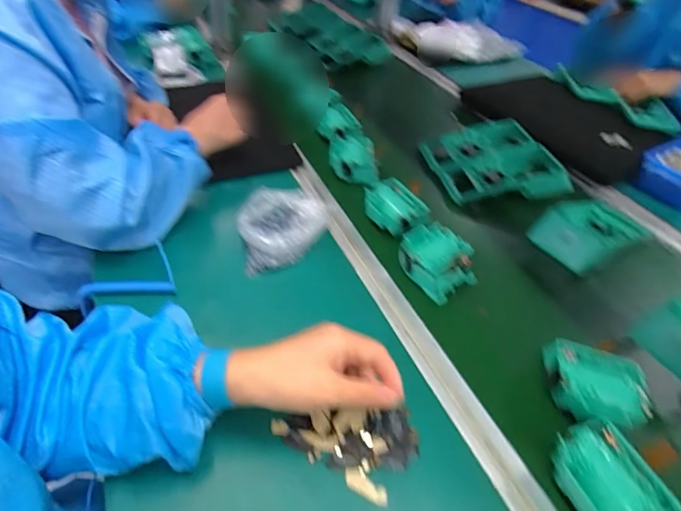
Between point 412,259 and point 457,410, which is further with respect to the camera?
point 412,259

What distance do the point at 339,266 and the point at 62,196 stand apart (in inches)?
12.81

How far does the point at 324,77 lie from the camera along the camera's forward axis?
37.42 inches

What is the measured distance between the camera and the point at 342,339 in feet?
1.22

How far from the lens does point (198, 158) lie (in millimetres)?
549

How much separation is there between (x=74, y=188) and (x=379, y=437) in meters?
0.39

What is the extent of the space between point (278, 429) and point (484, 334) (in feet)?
0.88

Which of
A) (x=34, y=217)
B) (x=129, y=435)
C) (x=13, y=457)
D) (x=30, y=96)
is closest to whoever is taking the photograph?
(x=13, y=457)

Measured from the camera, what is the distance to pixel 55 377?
33.8cm

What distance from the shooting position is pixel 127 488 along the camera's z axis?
38.5 cm

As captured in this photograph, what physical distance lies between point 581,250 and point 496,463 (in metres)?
0.30

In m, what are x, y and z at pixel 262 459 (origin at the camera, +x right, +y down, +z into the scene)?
(-0.071, 0.180, 0.398)

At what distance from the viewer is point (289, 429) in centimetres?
40.3

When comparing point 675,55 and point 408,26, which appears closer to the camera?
point 675,55

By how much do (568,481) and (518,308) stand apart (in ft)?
0.69

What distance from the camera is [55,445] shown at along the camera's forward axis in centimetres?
33.0

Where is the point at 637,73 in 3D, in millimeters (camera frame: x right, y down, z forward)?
(646, -401, 990)

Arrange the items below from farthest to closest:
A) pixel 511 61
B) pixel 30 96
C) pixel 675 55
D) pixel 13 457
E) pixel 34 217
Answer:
1. pixel 511 61
2. pixel 675 55
3. pixel 34 217
4. pixel 30 96
5. pixel 13 457

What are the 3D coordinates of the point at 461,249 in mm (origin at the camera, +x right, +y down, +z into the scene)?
(148, -9, 558)

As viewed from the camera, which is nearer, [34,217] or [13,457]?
[13,457]

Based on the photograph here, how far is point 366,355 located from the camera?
0.38 m

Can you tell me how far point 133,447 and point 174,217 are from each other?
0.31 metres

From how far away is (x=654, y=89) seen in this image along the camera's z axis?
992mm
